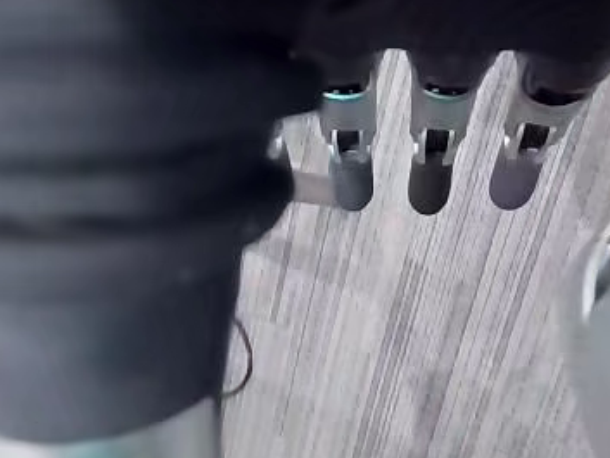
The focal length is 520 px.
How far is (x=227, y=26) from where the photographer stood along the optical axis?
5.4 centimetres

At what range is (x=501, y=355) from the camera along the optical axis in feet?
1.89

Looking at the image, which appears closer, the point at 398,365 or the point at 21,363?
the point at 21,363

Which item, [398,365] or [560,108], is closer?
[560,108]

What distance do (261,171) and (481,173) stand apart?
56.3 centimetres

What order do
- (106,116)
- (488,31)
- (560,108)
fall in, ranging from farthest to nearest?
(560,108), (488,31), (106,116)

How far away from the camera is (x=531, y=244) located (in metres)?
0.56

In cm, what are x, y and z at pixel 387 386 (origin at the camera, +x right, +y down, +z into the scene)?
(10.6, 20.0, 64.3)

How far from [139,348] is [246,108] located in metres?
0.03

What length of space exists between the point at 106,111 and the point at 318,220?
632 mm

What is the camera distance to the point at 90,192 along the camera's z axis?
5.4 cm

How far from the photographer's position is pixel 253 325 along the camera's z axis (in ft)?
2.42

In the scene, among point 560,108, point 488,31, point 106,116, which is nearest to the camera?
point 106,116

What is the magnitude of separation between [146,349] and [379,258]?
23.34 inches

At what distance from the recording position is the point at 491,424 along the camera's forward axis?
0.58 metres

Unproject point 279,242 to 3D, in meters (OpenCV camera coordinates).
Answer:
(-0.033, 0.020, 0.710)

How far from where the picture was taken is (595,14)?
73 mm

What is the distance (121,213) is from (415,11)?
0.143 feet

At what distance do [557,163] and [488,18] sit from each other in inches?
21.05

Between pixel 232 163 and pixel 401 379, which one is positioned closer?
pixel 232 163

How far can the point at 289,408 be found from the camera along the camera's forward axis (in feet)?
2.34

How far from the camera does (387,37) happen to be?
7.3 cm

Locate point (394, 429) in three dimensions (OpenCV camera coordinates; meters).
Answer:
(0.115, 0.257, 0.639)
